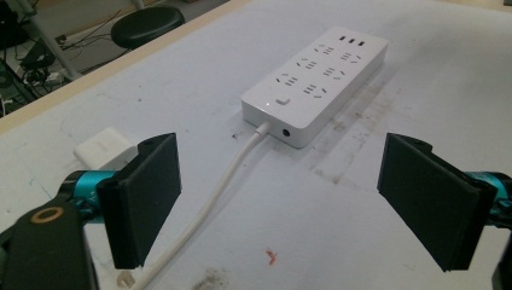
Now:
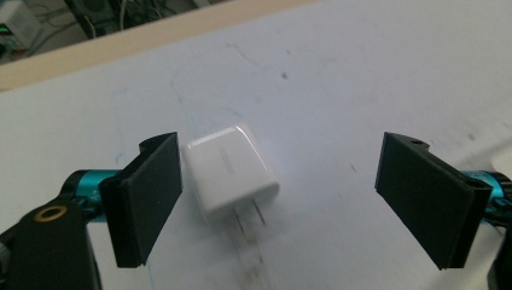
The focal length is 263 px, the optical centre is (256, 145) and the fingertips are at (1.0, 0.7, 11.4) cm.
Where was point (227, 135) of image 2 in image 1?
[101, 135]
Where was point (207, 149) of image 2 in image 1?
[89, 146]
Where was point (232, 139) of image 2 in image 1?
[105, 135]
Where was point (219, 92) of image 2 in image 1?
[97, 122]
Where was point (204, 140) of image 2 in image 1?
[86, 142]
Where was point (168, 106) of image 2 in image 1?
[62, 142]
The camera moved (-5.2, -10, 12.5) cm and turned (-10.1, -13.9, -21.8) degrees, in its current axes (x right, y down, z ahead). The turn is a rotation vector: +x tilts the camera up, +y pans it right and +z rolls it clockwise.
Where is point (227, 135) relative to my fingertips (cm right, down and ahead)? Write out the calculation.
Same point in image 1: (101, 135)
Lens distortion: small
Without the rotation = (101, 135) rotated by (10.1, 13.9, 21.8) degrees = (194, 50)
Disparity in y = 50 - 135 = -85 px
Pixels from centre = 50 - 145 = -95 px
Depth = (focal length * move down - pixels from centre * move ahead) / disparity = (263 * (-10) - (-95) * 12.5) / (-85) = (-2630 - (-1187.5)) / (-85) = -1442.5 / (-85) = 17.0 cm
Right of the camera = (x - centre x) * depth / focal length = (227 - 256) * 17.0 / 263 = -1.9 cm
Down from the camera = (y - centre y) * depth / focal length = (135 - 145) * 17.0 / 263 = -0.6 cm
Offset = (right, down, depth) - fingertips = (-1.9, -0.6, 17.0) - (1.0, 0.7, 11.4) = (-2.9, -1.3, 5.6) cm
Would the fingertips close on that exact spot? no
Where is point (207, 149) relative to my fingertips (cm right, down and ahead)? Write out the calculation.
Same point in image 1: (89, 146)
Lens distortion: small
Without the rotation = (89, 146) rotated by (10.1, 13.9, 21.8) degrees = (182, 56)
Disparity in y = 56 - 149 = -93 px
Pixels from centre = 56 - 145 = -89 px
Depth = (focal length * move down - pixels from centre * move ahead) / disparity = (263 * (-10) - (-89) * 12.5) / (-93) = (-2630 - (-1112.5)) / (-93) = -1517.5 / (-93) = 16.3 cm
Right of the camera = (x - centre x) * depth / focal length = (207 - 256) * 16.3 / 263 = -3.0 cm
Down from the camera = (y - centre y) * depth / focal length = (149 - 145) * 16.3 / 263 = 0.2 cm
Offset = (right, down, depth) - fingertips = (-3.0, 0.2, 16.3) - (1.0, 0.7, 11.4) = (-4.0, -0.5, 4.9) cm
Would the fingertips close on that exact spot? no
